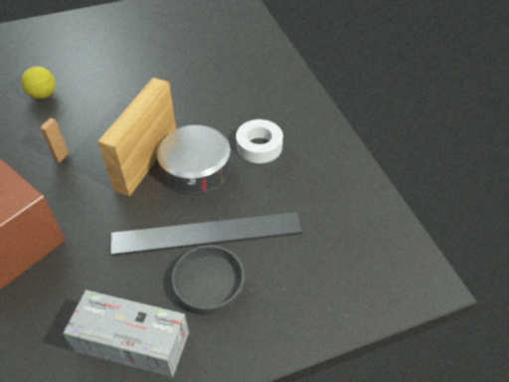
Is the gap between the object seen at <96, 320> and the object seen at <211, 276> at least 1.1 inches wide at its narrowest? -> No.
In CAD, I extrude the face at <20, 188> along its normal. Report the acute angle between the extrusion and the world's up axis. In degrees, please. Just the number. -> 0
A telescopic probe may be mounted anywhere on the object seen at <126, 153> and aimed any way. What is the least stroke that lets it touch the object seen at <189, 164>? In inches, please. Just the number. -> 0.3
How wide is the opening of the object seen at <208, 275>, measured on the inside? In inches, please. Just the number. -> 2.6
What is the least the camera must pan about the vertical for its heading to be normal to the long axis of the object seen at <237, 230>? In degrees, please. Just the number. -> 8
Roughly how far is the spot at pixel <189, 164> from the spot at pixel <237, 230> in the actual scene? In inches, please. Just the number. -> 3.7
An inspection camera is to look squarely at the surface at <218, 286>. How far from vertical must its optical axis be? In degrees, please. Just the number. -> 0
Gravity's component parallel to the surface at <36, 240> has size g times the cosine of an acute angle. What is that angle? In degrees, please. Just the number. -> 0
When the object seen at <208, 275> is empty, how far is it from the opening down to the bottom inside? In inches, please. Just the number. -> 0.5
